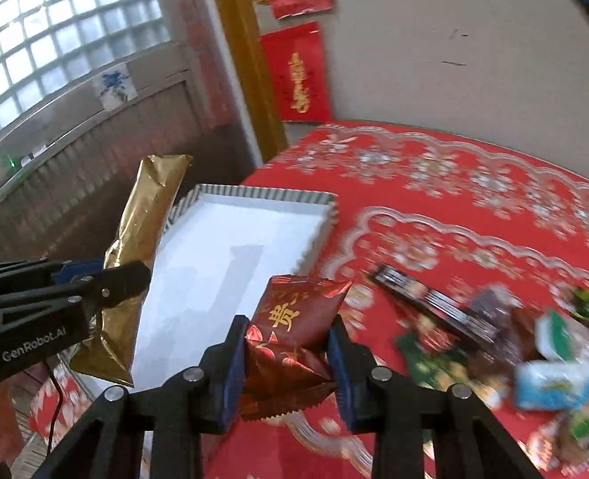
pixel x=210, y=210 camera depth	0.40 m.
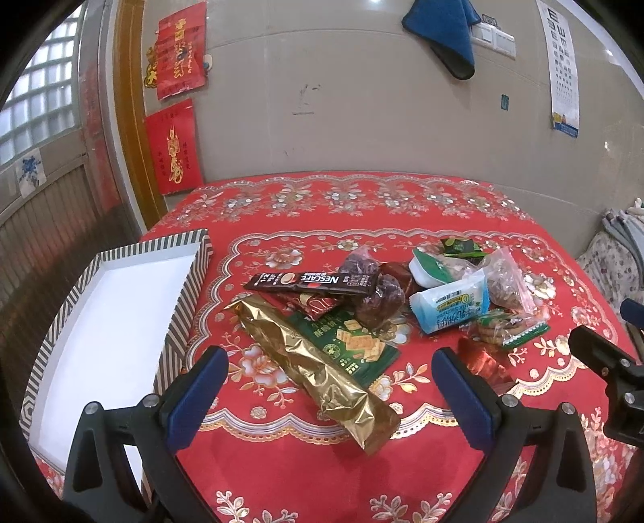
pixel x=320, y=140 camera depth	0.55 m.
